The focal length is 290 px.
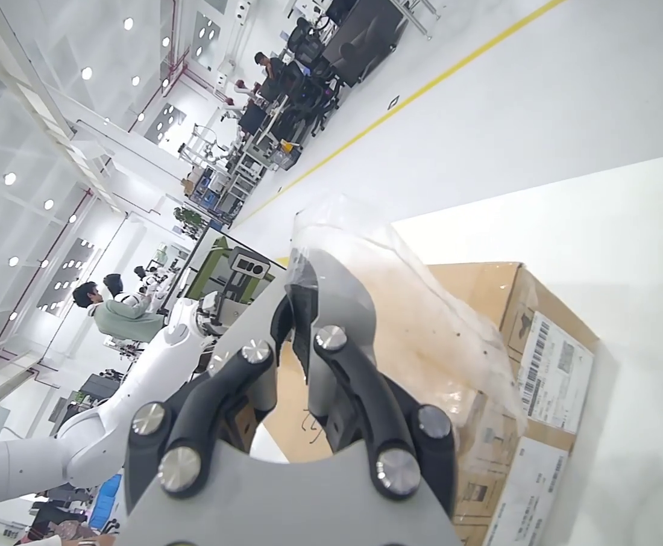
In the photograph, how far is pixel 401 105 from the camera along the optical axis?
8.089ft

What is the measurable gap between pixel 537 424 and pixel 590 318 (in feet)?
0.463

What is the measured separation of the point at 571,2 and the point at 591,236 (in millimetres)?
1999

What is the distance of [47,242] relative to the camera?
5.063m

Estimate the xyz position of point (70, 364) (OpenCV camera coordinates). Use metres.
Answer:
(-5.258, 1.863, 5.056)

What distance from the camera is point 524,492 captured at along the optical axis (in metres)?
0.215

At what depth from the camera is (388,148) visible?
2297 mm

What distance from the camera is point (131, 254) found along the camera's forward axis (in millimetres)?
5634

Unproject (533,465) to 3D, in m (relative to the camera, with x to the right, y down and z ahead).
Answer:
(0.156, 0.149, 0.221)

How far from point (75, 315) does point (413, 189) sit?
22.612 ft

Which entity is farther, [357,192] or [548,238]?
[357,192]

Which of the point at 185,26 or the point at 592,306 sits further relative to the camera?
the point at 185,26

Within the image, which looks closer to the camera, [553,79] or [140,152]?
[553,79]

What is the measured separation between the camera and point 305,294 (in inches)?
4.04

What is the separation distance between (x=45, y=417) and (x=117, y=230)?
12.930 feet

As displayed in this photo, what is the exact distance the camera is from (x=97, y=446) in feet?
1.485

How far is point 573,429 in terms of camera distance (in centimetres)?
25.7

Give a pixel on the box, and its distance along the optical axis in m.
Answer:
[527, 374], 0.218 m
